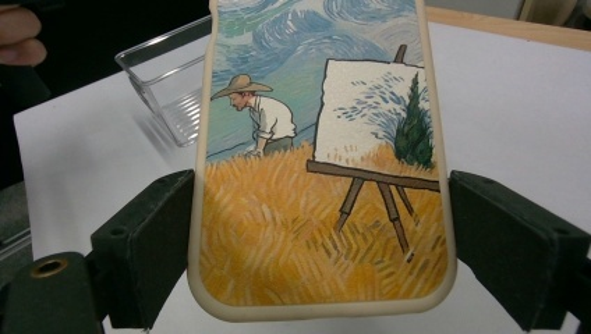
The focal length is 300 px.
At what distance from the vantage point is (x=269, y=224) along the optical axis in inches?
3.32

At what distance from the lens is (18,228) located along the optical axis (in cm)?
110.4

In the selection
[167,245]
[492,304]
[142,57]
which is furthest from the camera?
[142,57]

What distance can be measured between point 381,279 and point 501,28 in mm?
467

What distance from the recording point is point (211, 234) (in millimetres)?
84

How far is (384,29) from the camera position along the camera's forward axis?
0.099 m

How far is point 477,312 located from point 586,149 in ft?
0.518

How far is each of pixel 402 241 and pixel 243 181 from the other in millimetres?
47

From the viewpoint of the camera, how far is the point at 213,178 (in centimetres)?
8.8

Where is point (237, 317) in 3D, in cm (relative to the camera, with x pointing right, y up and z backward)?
(-1.5, -4.0, -8.0)

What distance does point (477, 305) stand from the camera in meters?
0.162

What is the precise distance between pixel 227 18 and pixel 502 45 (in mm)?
355

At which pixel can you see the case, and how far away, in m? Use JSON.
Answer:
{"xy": [321, 160], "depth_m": 0.088}

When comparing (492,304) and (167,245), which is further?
(492,304)

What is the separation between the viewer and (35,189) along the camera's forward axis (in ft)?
0.915

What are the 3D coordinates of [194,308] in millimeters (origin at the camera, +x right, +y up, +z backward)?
(-63, -89, -189)

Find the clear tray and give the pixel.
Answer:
(167,84)

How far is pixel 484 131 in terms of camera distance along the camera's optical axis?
0.819 feet

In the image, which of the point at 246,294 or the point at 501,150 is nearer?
the point at 246,294
